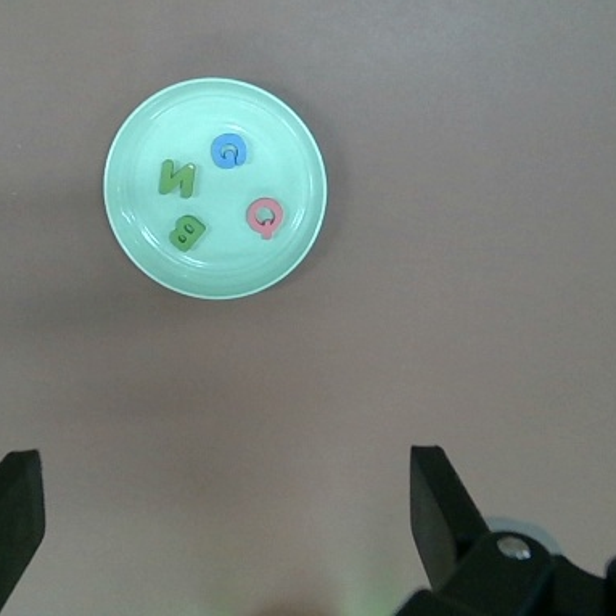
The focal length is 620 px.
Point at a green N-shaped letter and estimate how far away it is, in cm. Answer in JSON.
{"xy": [184, 177], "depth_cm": 57.1}
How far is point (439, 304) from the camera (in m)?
0.593
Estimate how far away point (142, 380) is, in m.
0.623
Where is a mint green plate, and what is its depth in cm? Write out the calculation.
Pixel: (216, 188)
Endpoints: (105, 188), (325, 188)
Apparent size = 325 - 105 = 220 px
Real size ≈ 19.6 cm
Distance = focal length × real size / apparent size = 620 × 19.6 / 220 = 55.2 cm
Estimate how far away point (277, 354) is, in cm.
61.1
